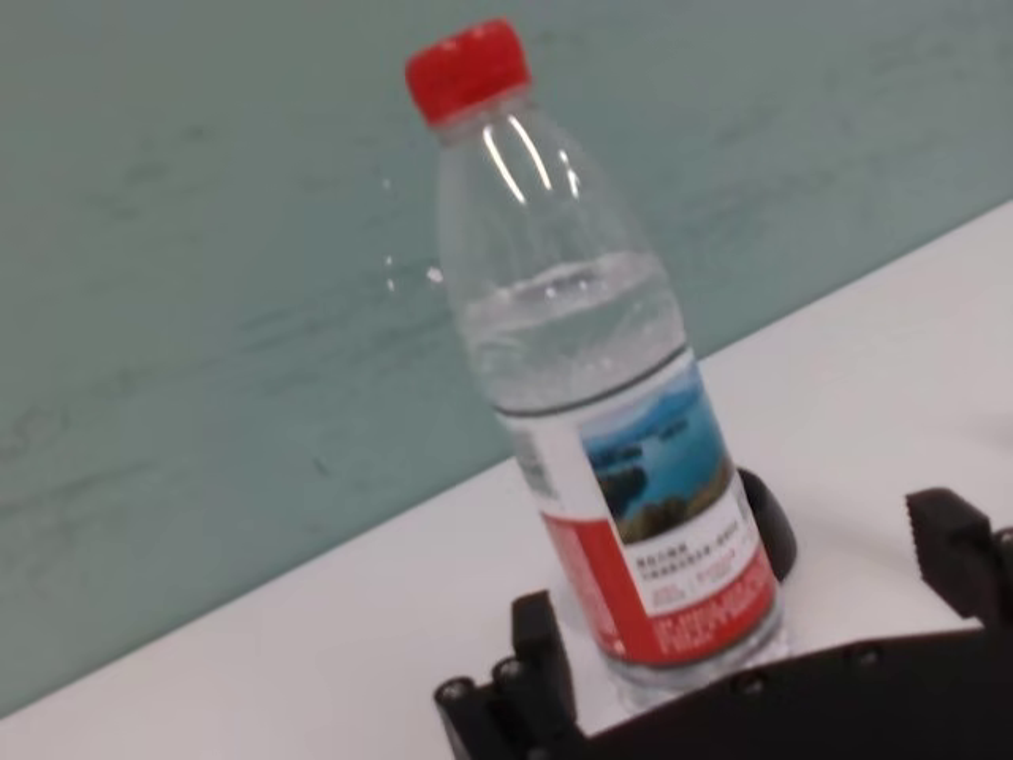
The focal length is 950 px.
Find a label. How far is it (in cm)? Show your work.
Pixel: (630, 475)
Endpoints: (557, 552), (739, 483)
Span in the image = √((739 − 557)² + (552 − 483)²) = 195 px
True span ≈ 5.8 cm
Depth = focal length × true span ÷ span in the image = 950 × 5.8 ÷ 195 = 28.3 cm
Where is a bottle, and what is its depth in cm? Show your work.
Pixel: (567, 317)
Endpoints: (484, 394), (682, 320)
Span in the image = √((682 − 484)² + (394 − 320)²) = 211 px
True span ≈ 6.0 cm
Depth = focal length × true span ÷ span in the image = 950 × 6.0 ÷ 211 = 27.0 cm
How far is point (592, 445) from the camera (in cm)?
26.2
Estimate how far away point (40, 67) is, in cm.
46.1
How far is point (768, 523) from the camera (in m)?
0.362
